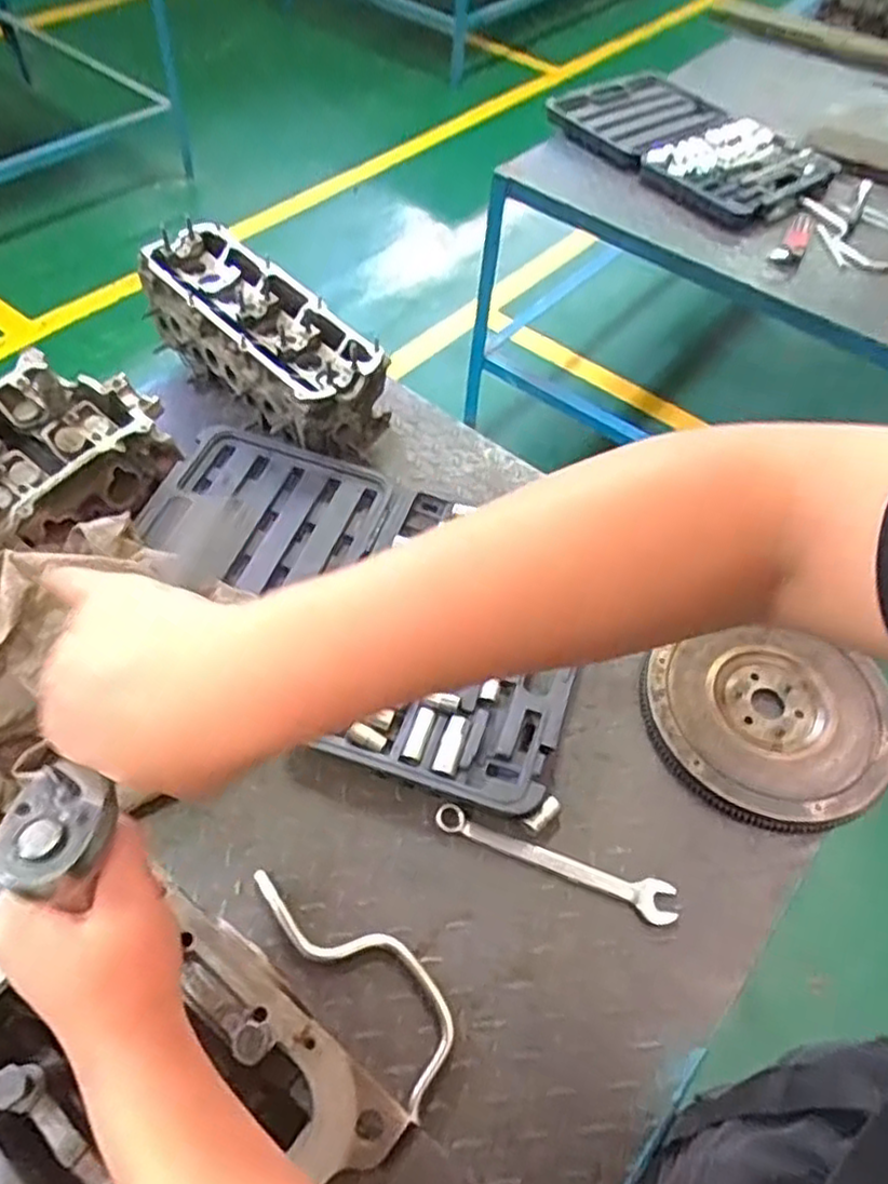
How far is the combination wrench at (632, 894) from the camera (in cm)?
74.4
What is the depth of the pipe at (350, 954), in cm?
68.0
